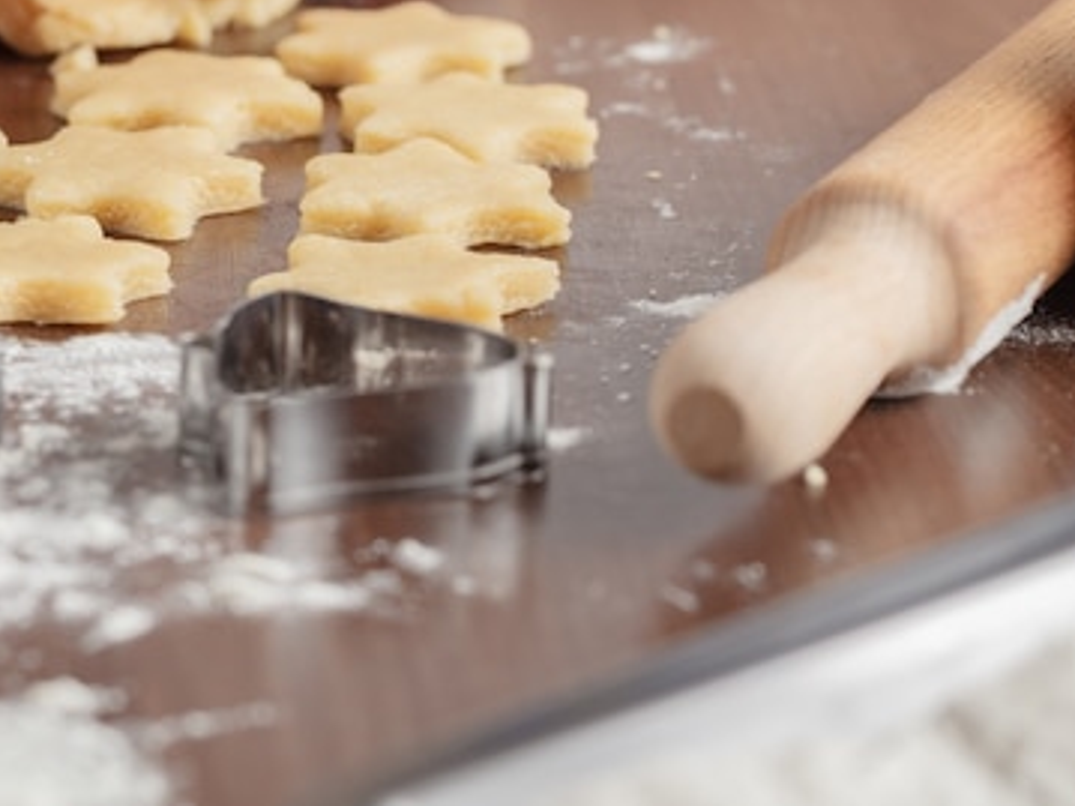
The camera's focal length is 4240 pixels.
### How long is the star-shaped dough cookie at (414,277) in reality (centimeters)?
I'd guess 5.9 centimeters.

### Can you tell how far the star-shaped dough cookie at (414,277) is from the camera (centimeters)?
It's about 83.5 centimeters away.

